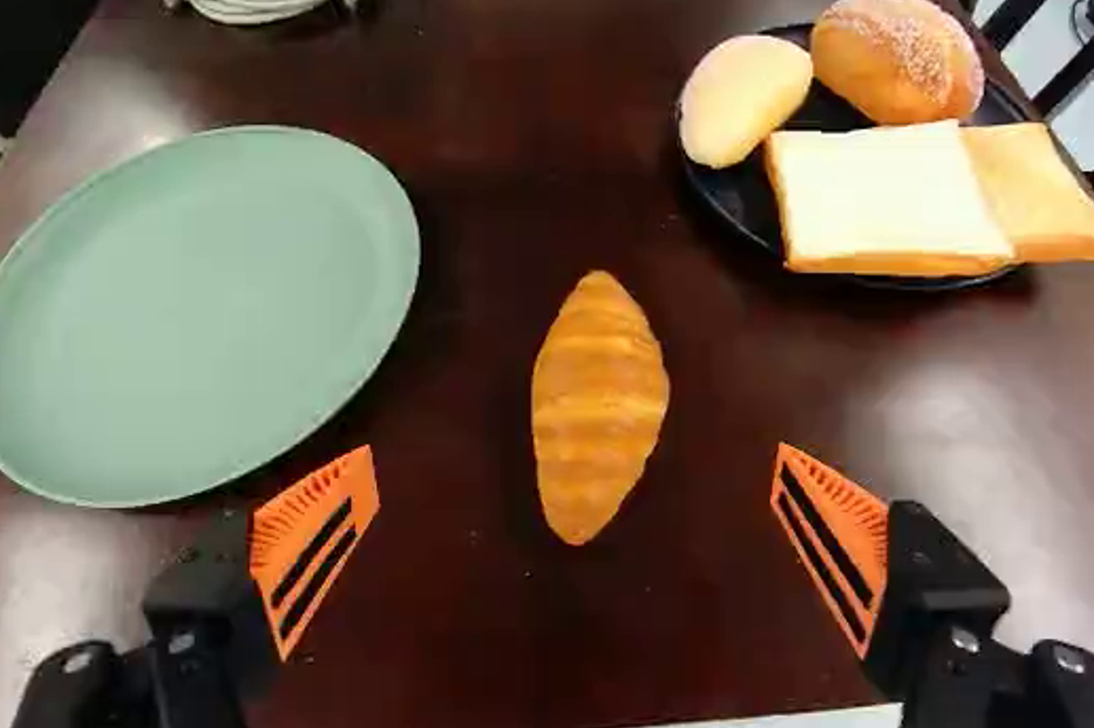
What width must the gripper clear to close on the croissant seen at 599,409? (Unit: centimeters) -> Around 6.4 cm across.
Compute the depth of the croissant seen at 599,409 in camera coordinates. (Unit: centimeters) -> 22.7 cm or so.
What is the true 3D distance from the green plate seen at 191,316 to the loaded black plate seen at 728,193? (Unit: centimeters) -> Close to 33.8 cm.
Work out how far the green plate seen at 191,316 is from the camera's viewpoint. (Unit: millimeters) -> Approximately 295 mm.
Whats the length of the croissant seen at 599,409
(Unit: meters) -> I make the croissant seen at 599,409 about 0.133 m.
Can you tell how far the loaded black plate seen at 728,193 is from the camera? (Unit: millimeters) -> Close to 331 mm.
